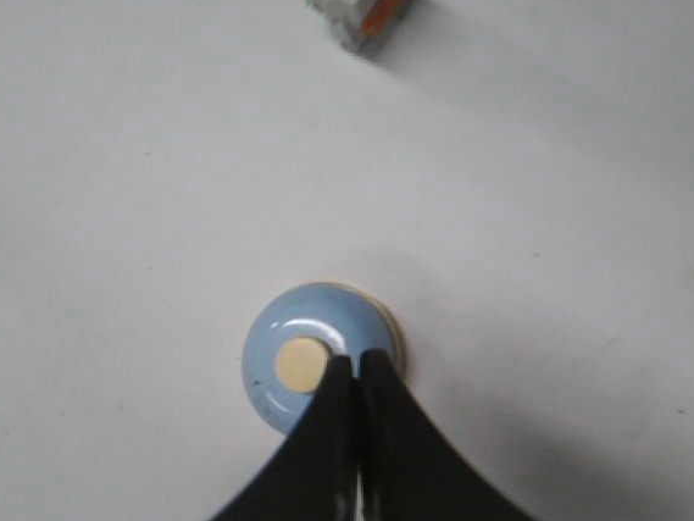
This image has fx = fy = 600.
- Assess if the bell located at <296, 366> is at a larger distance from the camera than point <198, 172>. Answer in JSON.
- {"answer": false}
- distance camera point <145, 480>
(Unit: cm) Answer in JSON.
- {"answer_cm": 25.5}
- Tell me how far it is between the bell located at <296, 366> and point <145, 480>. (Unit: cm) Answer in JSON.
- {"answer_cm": 9.5}
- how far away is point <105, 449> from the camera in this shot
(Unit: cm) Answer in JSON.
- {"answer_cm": 25.8}
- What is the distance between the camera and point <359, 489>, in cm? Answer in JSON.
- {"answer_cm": 9.4}
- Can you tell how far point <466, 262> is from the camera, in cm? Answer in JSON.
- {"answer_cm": 25.0}
